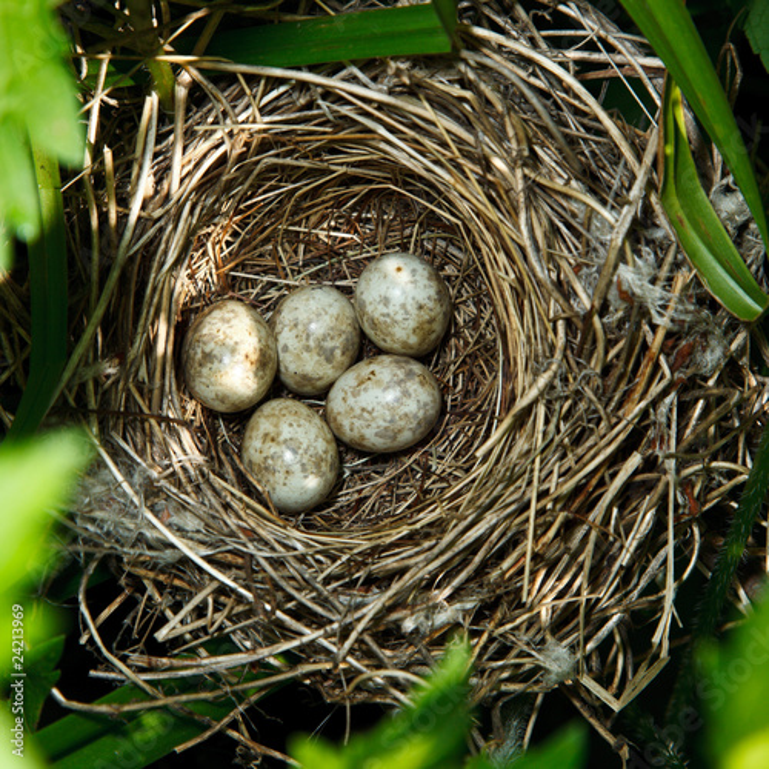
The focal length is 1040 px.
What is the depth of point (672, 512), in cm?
14.8
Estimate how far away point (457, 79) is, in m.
0.153
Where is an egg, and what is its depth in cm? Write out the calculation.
Position in the image: (383, 403)
Edges: (326, 419), (439, 389)
Size in the image = sqrt((439 - 326)**2 + (419 - 389)**2) = 117 px
True size ~ 2.0 cm
Distance = focal length * true size / size in the image = 1040 * 2.0 / 117 = 17.8 cm
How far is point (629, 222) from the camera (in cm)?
14.2
